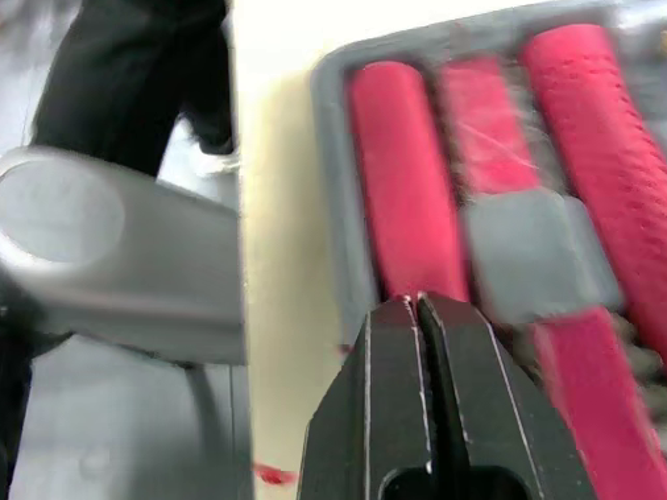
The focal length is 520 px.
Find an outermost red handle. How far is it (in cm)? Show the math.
Pixel: (397, 176)
Endpoints: (363, 192), (449, 176)
Apparent size = sqrt((449 - 363)^2 + (192 - 176)^2) = 87 px
True size ≈ 2.1 cm
Distance from the camera = focal length * true size / apparent size = 520 * 2.1 / 87 = 12.6 cm
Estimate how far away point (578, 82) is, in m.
0.13
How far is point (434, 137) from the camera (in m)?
0.13
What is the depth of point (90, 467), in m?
0.93
